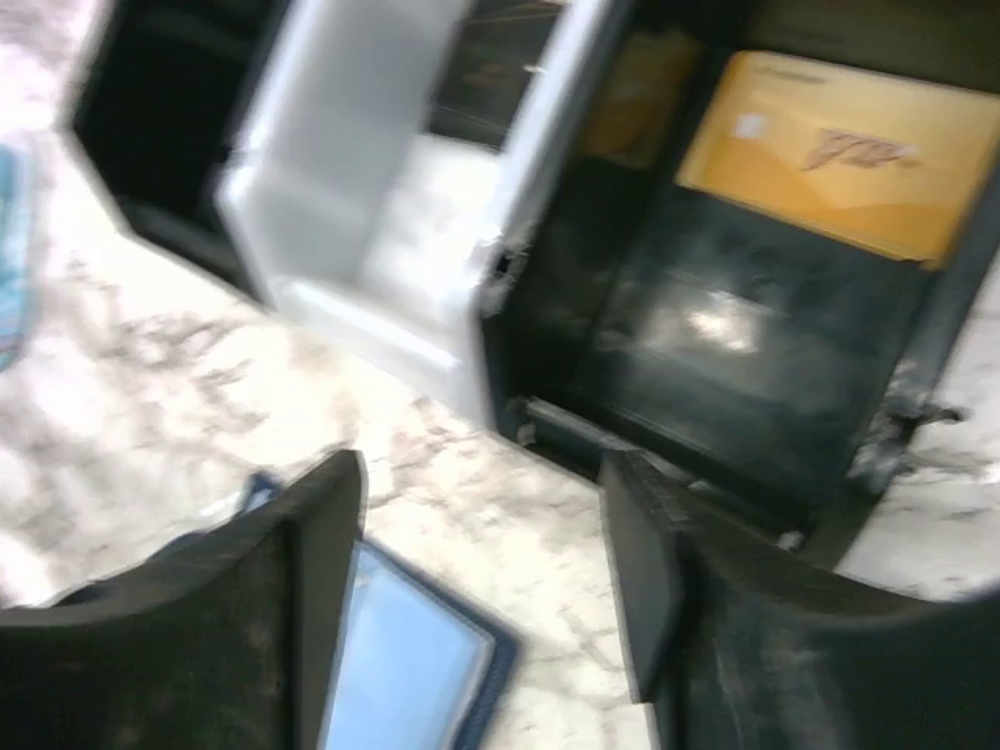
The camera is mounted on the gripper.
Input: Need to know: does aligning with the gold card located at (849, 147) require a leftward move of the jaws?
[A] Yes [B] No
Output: B
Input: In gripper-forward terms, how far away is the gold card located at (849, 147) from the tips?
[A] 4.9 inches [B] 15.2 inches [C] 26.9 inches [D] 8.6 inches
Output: A
